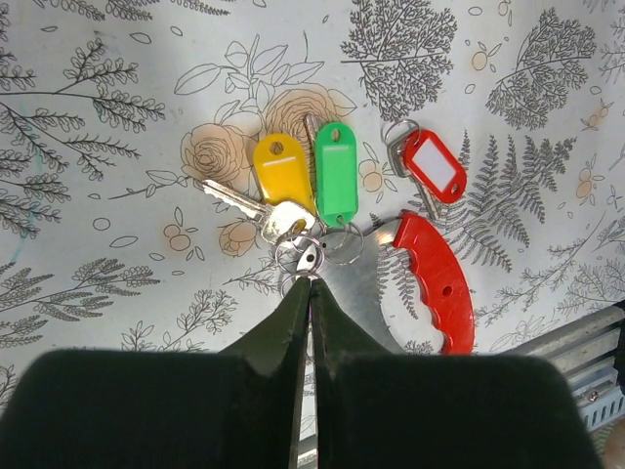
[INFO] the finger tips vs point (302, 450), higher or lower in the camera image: higher
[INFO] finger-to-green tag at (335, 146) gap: 2.7 inches
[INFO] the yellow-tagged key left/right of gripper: left
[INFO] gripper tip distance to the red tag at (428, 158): 3.8 inches
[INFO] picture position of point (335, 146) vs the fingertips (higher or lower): higher
